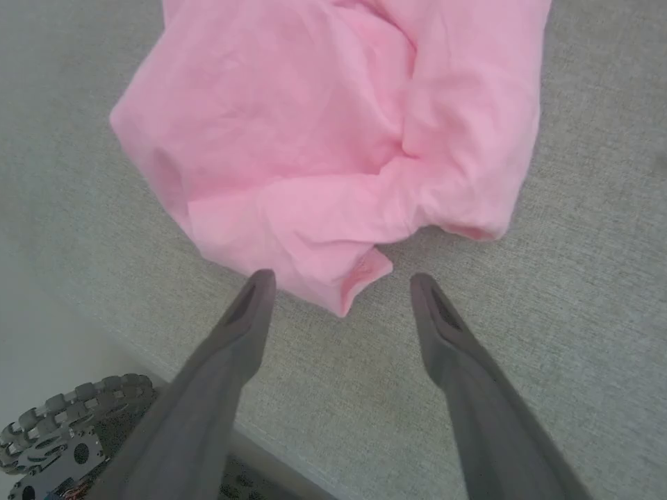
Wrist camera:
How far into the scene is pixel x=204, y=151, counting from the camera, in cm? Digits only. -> 14.7
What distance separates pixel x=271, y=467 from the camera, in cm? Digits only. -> 18.0
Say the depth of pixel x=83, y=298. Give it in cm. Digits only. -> 23.2
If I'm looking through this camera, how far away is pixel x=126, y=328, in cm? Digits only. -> 21.7
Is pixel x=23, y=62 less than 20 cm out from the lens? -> No
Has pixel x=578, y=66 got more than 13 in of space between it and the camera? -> No
